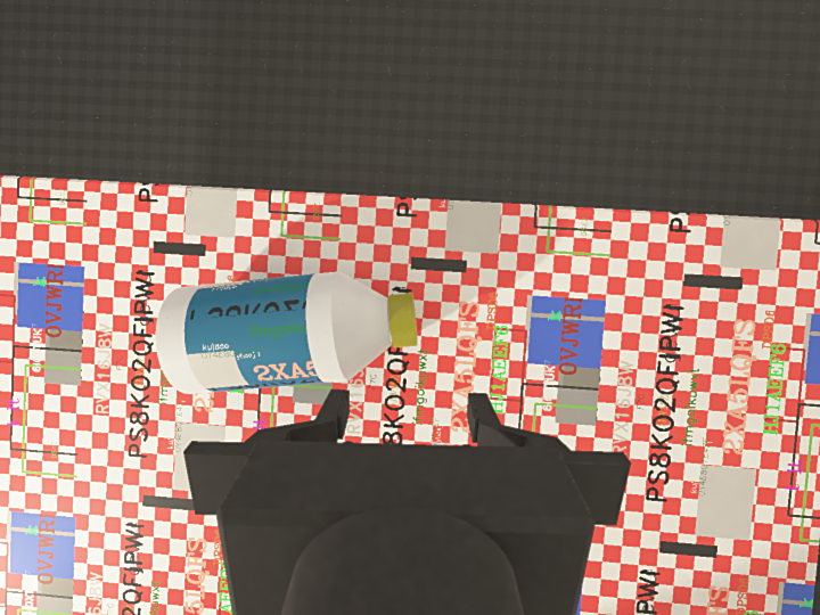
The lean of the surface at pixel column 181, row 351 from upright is 83 degrees.
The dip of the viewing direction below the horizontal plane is 87 degrees.
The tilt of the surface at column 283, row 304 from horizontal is 30 degrees.
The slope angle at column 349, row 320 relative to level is 36 degrees.
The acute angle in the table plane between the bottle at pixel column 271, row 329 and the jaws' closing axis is 7 degrees.
